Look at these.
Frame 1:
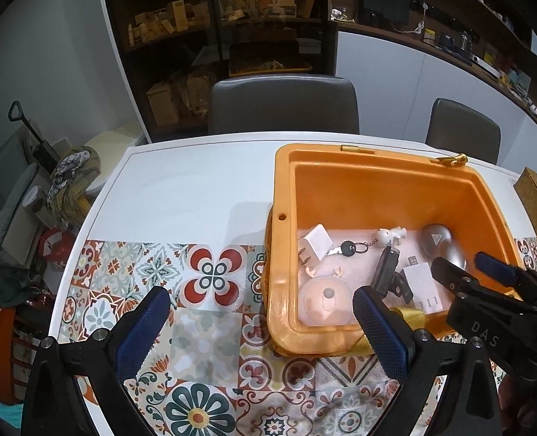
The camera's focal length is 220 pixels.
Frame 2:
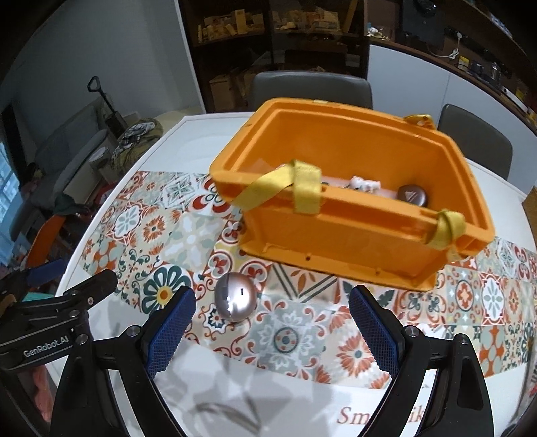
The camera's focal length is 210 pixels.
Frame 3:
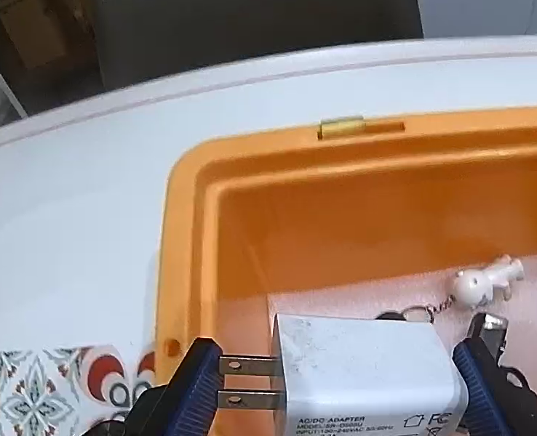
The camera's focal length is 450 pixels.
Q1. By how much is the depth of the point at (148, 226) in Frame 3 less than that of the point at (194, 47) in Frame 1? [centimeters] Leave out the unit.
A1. 73.2

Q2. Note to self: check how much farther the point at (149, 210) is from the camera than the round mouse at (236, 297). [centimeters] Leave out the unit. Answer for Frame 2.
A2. 13.9

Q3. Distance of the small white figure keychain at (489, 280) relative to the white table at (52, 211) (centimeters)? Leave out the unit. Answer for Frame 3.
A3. 38.9

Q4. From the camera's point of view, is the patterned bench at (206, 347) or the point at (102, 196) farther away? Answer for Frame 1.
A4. point at (102, 196)

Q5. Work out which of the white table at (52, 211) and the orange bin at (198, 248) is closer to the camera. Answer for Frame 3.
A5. orange bin

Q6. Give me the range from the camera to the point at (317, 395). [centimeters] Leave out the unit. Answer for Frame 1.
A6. 19.7

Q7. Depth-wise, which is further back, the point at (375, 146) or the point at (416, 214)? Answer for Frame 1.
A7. point at (375, 146)

